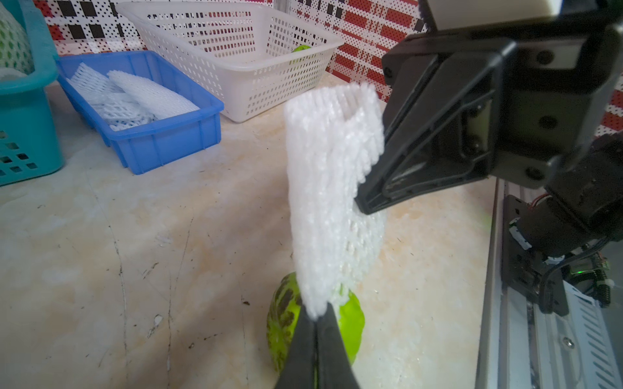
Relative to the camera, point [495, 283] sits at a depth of 27.6 cm.
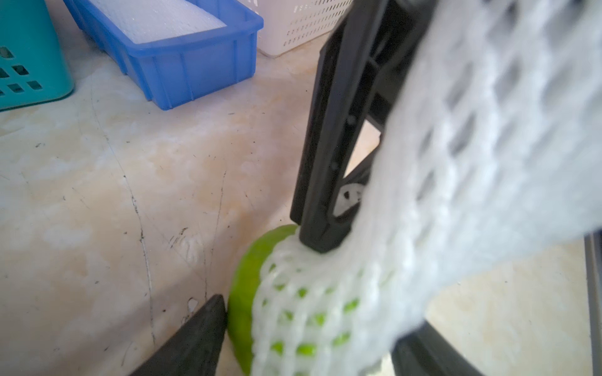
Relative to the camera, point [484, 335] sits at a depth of 15.8 cm.
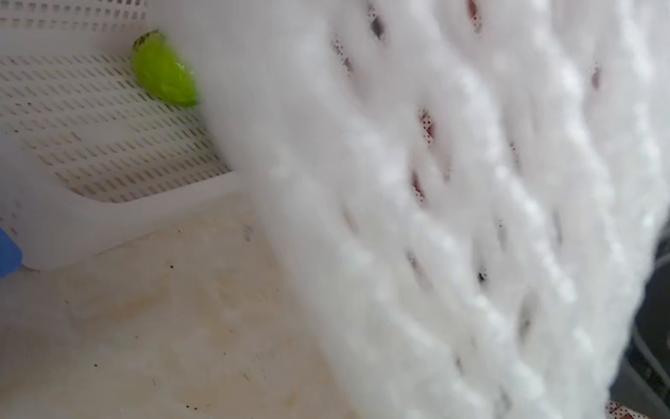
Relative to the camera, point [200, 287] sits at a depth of 48.1 cm.
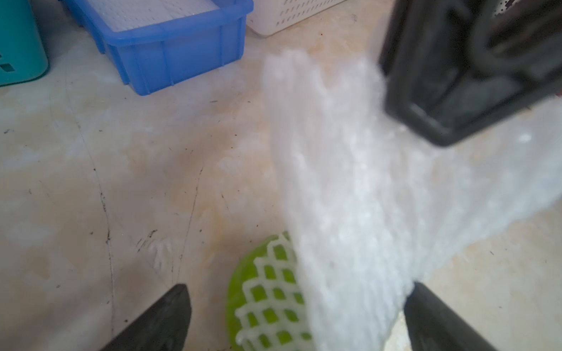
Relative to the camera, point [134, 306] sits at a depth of 15.2 cm.
